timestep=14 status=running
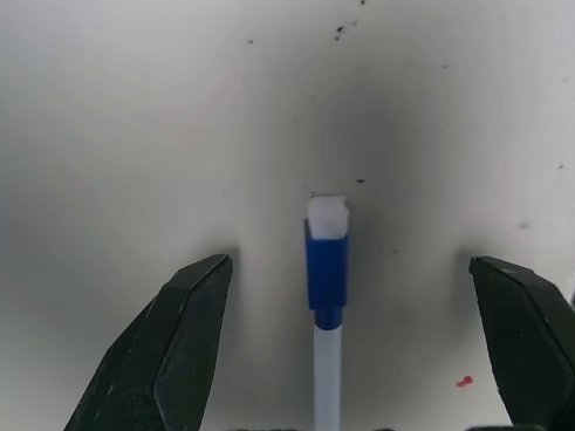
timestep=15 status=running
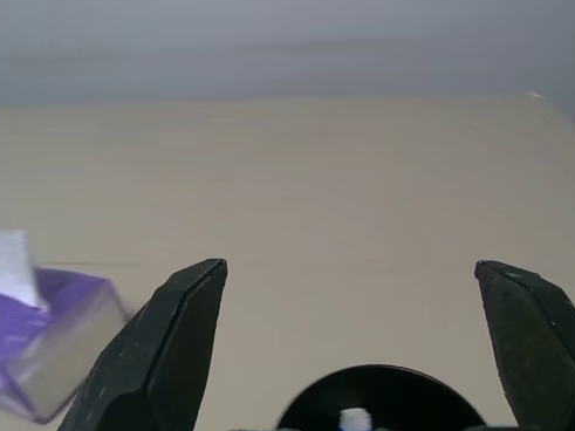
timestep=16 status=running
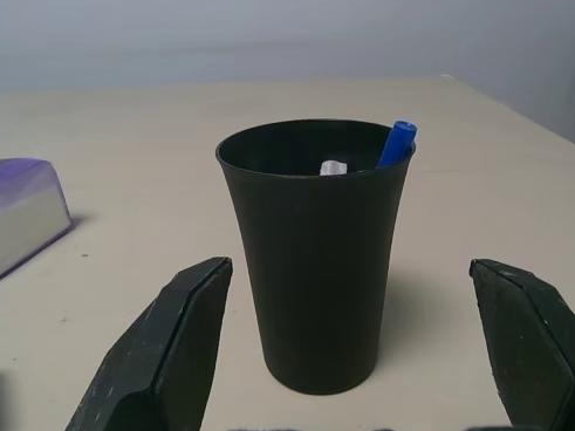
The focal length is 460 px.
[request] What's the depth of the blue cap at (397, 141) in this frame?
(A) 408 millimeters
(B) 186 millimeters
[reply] B
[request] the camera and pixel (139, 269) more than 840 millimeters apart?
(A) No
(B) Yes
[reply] A
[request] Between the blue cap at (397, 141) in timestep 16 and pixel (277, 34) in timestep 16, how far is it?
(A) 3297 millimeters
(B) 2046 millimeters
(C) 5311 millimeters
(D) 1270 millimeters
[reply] D
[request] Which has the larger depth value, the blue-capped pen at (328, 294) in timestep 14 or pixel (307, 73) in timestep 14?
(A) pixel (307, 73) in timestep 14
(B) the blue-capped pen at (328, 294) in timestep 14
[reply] B
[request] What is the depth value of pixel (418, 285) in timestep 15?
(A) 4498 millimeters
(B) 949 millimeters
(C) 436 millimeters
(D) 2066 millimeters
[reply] C
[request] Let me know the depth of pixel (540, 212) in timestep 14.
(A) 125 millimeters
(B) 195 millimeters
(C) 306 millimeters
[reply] A
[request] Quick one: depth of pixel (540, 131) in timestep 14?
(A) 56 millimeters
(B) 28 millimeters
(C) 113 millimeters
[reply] C
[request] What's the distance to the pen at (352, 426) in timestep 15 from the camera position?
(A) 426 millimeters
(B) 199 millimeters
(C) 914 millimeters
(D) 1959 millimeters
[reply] B
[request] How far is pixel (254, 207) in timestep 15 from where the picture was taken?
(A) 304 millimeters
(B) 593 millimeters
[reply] B
